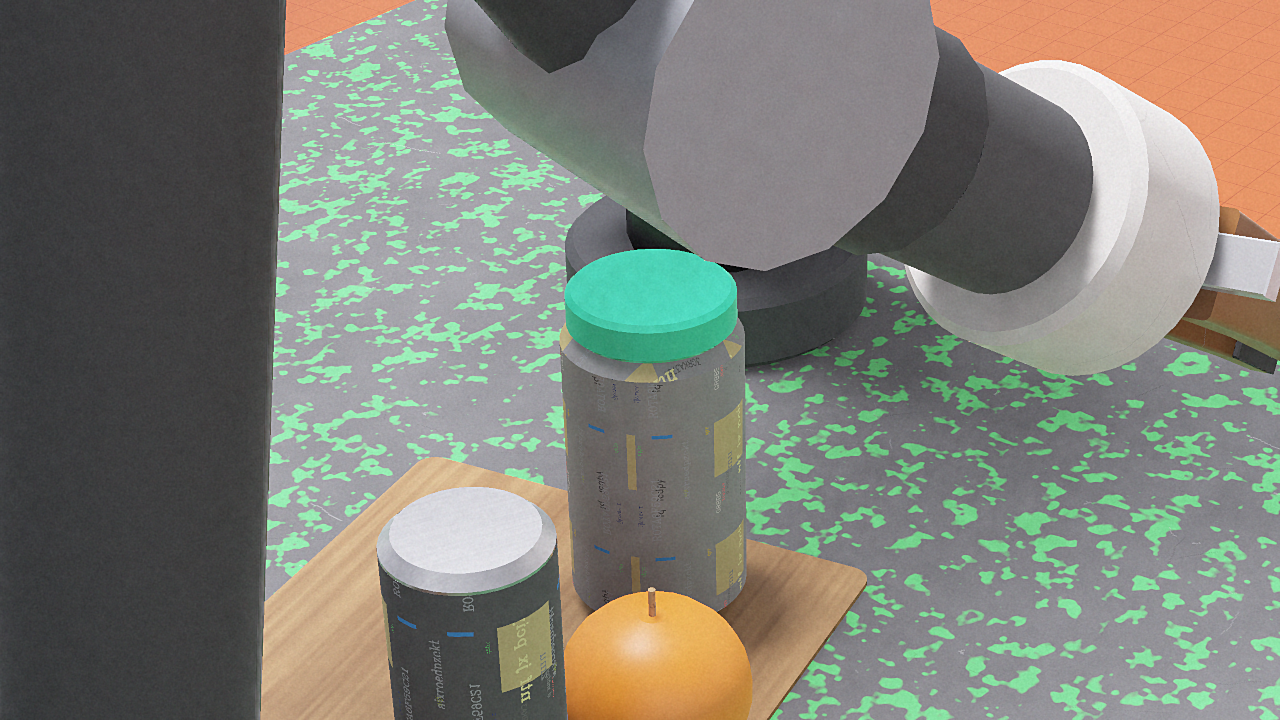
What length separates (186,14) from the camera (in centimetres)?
39.3

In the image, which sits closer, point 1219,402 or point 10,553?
point 10,553

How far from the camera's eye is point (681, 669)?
73.9 cm

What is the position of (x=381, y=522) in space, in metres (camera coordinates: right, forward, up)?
(-0.104, 0.913, -0.065)

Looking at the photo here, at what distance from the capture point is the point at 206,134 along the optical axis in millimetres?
405

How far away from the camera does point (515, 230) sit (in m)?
1.139

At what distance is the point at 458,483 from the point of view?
937 mm

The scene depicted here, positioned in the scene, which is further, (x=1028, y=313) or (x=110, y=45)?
(x=1028, y=313)

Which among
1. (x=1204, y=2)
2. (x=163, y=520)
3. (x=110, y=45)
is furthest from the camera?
(x=1204, y=2)

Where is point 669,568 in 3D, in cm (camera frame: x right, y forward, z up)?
(1.1, 82.6, -7.5)

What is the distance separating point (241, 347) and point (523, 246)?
0.695m

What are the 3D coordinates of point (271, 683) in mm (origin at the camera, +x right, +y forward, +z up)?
(-133, 825, -117)

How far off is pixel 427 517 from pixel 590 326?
135 millimetres

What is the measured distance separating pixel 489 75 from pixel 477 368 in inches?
21.42

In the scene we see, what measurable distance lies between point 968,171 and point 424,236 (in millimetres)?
656

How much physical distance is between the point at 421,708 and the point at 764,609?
0.212 m

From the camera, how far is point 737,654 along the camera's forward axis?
29.75 inches

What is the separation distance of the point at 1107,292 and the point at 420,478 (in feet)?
1.486

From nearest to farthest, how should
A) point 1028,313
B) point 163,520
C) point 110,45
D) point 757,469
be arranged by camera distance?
point 110,45, point 163,520, point 1028,313, point 757,469

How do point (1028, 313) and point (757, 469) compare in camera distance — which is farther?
point (757, 469)

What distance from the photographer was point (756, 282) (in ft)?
3.314

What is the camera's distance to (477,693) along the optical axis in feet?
2.188

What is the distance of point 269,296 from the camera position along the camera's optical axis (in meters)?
0.437
